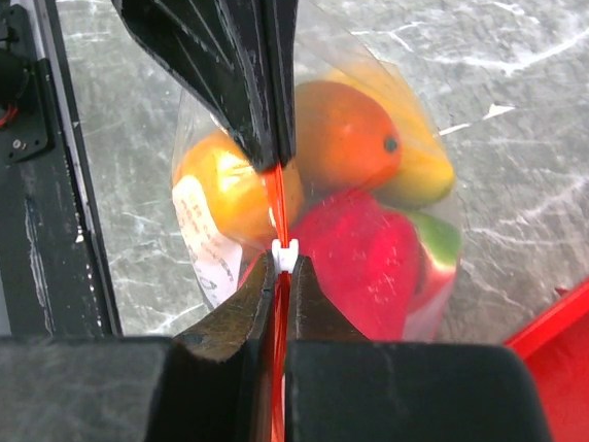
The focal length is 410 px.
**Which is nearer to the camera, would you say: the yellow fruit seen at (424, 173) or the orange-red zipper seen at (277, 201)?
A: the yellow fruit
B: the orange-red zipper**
B

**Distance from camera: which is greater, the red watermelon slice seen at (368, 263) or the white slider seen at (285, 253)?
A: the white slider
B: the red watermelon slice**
B

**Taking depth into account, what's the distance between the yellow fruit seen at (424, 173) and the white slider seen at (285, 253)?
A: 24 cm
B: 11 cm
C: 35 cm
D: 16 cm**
B

